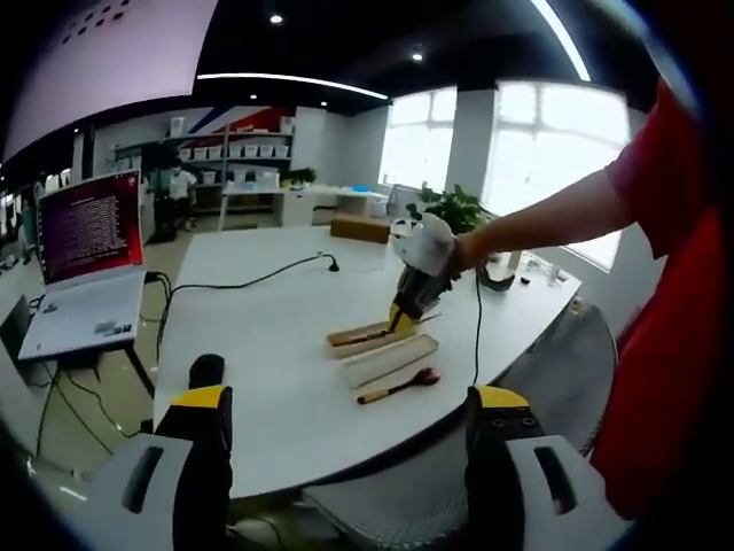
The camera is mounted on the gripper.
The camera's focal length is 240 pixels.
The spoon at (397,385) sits forty-one centimetres from the camera.
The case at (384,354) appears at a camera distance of forty-eight centimetres.
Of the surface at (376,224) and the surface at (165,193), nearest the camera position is the surface at (376,224).
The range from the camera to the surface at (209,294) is fifty-eight centimetres.
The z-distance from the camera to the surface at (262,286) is sixty-seven centimetres.
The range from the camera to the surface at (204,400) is eight centimetres.
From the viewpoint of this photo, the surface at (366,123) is four hundred eighty-seven centimetres away.
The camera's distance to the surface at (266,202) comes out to four hundred eighty centimetres.
